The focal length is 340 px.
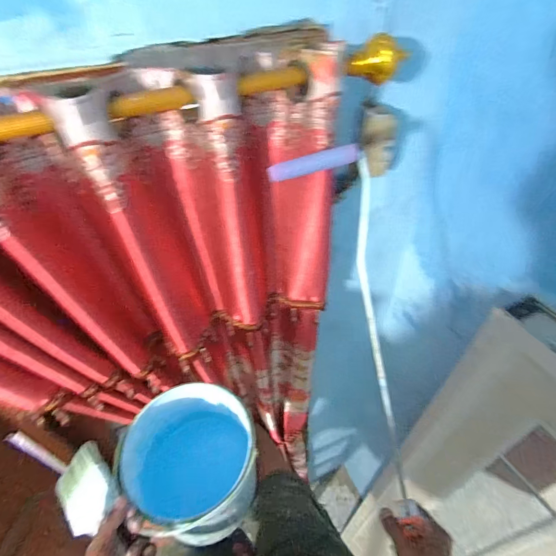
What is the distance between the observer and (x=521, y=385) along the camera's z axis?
71.9 cm

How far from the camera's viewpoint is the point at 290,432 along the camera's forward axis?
1.41 metres

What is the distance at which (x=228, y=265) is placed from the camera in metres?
0.61

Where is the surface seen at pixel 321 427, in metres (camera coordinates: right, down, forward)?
(0.265, 0.912, 2.059)

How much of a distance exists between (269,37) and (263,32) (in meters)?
0.01

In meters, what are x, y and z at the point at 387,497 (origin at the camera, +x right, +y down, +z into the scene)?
(0.387, 0.779, 1.196)

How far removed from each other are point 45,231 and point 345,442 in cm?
206.9

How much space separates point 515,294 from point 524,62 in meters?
0.42

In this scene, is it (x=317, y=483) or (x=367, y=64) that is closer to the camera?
(x=367, y=64)

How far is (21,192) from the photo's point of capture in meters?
0.42

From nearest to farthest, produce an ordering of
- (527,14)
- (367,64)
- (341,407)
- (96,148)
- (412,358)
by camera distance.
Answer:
(96,148), (367,64), (527,14), (412,358), (341,407)

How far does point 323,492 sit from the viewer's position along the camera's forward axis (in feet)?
7.05

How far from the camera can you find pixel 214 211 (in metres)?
0.54

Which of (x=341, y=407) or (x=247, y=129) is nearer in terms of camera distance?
(x=247, y=129)

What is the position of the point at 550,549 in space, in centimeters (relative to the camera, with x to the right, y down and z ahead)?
(61.2, 61.0, 75.7)

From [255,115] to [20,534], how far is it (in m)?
1.13

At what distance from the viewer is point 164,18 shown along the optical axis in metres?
0.43

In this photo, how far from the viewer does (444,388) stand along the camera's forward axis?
3.478 feet

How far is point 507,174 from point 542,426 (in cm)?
51.7

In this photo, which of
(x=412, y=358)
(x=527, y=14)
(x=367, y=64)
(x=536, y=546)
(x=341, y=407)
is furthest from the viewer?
(x=341, y=407)

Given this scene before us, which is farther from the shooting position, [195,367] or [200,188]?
[195,367]

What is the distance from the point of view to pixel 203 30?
45.5 cm

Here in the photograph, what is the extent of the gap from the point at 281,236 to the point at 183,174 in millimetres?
226
